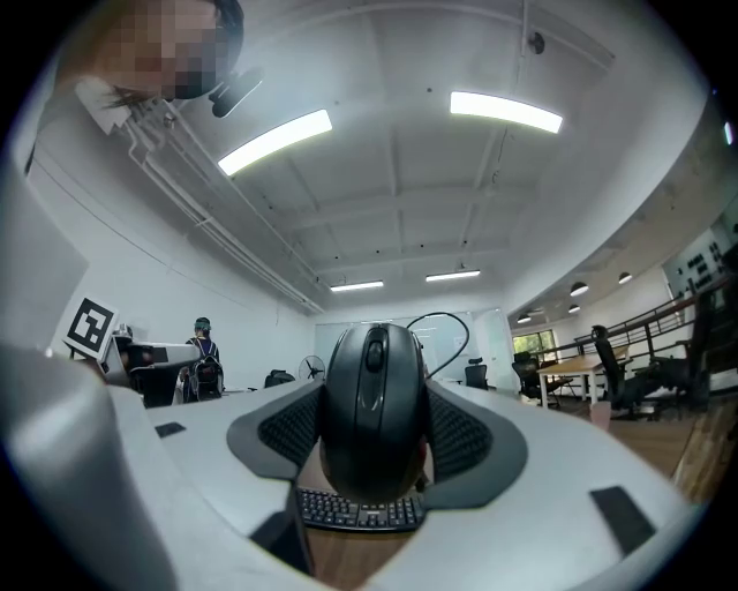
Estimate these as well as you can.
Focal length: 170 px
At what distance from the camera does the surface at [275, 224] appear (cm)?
298.4 cm
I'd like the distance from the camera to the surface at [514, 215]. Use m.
2.854 m
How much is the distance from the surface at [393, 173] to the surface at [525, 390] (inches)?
155.1 in
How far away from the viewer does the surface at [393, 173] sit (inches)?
89.9 in
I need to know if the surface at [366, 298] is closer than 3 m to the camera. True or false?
False
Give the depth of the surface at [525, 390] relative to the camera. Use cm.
203.7 cm
